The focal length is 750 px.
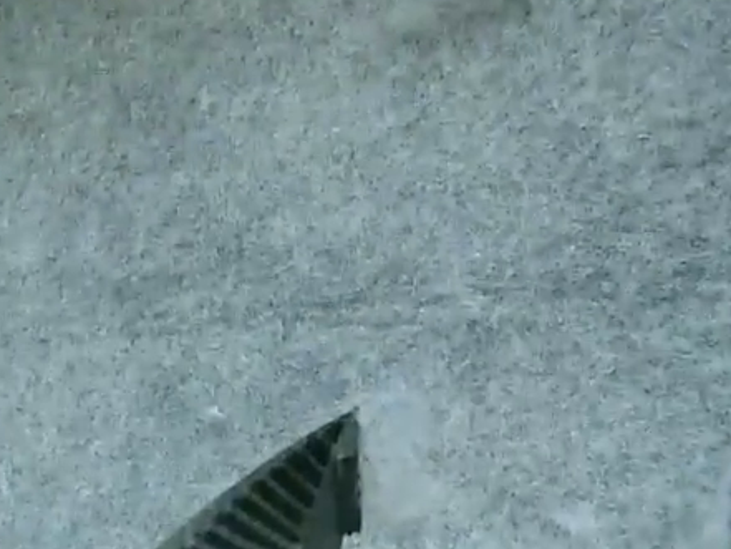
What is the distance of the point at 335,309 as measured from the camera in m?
0.233

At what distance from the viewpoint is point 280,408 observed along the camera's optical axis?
0.233 meters

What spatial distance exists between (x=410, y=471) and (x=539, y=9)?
0.143 m

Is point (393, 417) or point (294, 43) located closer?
point (393, 417)

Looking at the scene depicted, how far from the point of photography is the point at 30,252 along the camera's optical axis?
0.286 m

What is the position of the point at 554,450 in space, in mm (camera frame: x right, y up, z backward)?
(51, -48, -199)

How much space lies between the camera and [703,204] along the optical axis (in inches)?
7.81

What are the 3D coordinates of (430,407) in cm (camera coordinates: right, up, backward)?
(1.9, -3.9, -21.5)

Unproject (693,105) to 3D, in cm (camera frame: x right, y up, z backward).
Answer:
(9.0, 4.6, -20.5)

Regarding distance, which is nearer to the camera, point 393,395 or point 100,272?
point 393,395

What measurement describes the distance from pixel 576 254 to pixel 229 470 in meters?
0.125

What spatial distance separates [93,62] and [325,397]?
16.1 centimetres

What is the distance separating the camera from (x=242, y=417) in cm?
23.8

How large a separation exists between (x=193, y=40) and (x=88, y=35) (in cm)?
4.9

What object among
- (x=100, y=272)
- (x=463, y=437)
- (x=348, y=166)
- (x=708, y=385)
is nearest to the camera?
(x=708, y=385)

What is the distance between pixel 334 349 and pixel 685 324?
10.2 cm

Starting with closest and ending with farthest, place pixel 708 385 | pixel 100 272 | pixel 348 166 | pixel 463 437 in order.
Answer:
1. pixel 708 385
2. pixel 463 437
3. pixel 348 166
4. pixel 100 272

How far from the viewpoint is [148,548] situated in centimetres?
24.1

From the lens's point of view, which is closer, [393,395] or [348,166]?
[393,395]

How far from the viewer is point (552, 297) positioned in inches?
8.21

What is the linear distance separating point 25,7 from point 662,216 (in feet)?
0.853

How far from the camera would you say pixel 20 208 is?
0.959ft

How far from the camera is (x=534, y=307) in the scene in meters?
0.210
